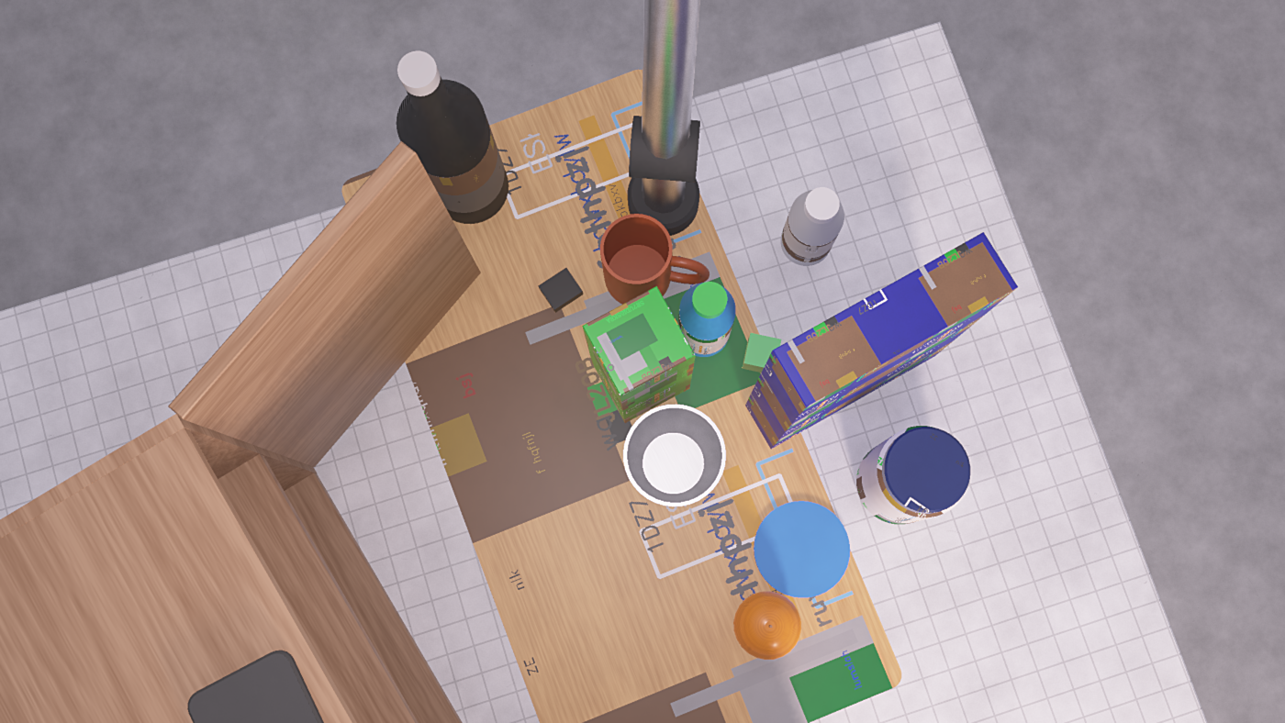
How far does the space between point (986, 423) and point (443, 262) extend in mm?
534

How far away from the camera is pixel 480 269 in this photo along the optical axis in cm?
130.0

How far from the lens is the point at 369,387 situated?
1.240 meters

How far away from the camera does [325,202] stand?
1.964m

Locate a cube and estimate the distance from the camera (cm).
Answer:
[759, 351], 125.4 cm

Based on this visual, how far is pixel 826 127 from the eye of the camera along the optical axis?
1.323 meters

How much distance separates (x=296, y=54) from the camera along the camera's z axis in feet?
6.573

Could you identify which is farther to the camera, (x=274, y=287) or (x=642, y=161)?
(x=642, y=161)

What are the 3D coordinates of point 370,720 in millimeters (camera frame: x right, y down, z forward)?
(-214, 283, 1046)

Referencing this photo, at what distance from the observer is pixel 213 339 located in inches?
50.83

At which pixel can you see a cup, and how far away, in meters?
(674, 455), 1.264 meters

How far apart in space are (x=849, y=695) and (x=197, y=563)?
619mm

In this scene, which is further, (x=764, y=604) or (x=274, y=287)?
(x=764, y=604)

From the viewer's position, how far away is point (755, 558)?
124.7cm

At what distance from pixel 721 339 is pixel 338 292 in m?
0.375

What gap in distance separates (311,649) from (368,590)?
0.354 meters

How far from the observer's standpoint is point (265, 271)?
4.273 ft

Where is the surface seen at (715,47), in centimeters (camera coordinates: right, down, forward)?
(11.0, -47.3, 200.0)

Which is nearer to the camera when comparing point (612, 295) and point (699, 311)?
point (699, 311)
